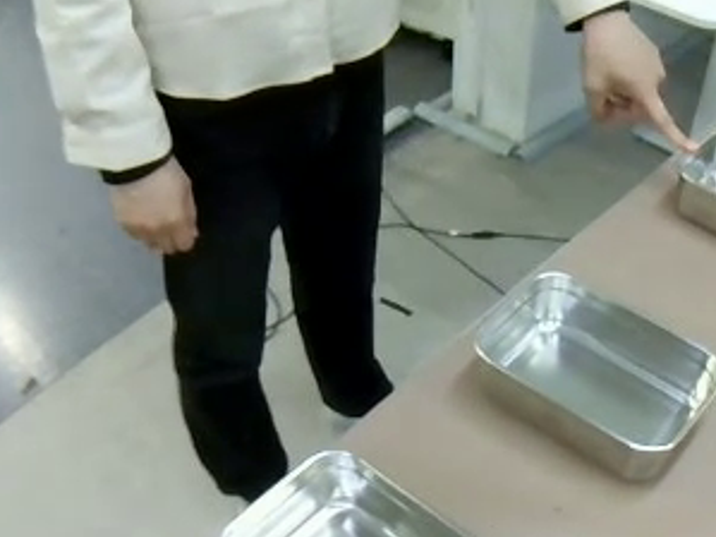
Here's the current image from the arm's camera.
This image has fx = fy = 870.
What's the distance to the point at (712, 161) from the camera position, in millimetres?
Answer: 914 millimetres.
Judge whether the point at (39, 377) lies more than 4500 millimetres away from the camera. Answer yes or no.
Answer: No.
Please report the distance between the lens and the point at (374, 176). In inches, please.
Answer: 50.4 inches.
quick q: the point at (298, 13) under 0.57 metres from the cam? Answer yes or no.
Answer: No.
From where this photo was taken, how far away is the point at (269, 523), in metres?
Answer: 0.563 metres.
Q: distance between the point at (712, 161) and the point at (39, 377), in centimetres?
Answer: 157.7 centimetres.
